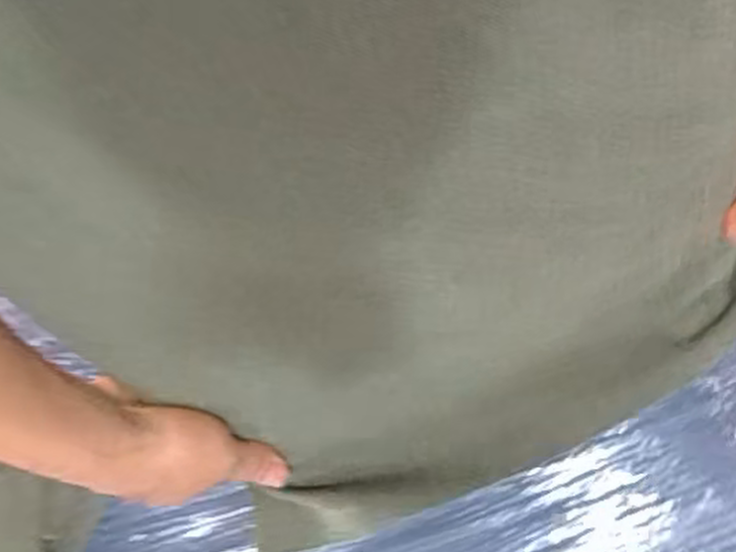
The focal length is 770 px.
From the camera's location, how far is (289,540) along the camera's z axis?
589 millimetres

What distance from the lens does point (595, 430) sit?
0.551 metres

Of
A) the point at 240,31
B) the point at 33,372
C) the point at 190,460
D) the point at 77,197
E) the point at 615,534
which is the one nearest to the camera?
the point at 240,31

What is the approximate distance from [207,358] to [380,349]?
0.100 meters

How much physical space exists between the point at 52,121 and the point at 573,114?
238mm

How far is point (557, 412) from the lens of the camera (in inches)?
21.88

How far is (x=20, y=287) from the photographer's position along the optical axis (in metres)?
0.404

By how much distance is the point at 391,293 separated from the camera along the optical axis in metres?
0.460

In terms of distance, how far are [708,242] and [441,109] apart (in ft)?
0.971

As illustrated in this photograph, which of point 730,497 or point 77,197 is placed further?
point 730,497

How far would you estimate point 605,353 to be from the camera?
55.7cm

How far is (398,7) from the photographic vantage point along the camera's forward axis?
1.053 feet

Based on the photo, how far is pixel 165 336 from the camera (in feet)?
1.468

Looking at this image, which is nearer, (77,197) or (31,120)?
(31,120)

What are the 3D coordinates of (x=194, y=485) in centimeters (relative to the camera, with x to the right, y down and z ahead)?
(-9.6, 12.2, 50.4)

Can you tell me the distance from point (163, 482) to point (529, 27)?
329 millimetres

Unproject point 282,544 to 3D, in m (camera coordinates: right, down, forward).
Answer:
(-0.053, 0.188, 0.591)

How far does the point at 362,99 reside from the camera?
0.352m

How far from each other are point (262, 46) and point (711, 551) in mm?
453

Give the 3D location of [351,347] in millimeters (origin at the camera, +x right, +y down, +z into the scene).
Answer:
(-6, 43, 490)

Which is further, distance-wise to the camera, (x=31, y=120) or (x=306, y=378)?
(x=306, y=378)

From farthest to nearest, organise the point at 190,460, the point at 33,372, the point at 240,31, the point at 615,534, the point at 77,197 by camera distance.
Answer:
the point at 615,534 → the point at 190,460 → the point at 33,372 → the point at 77,197 → the point at 240,31

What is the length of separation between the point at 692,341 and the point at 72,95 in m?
0.449
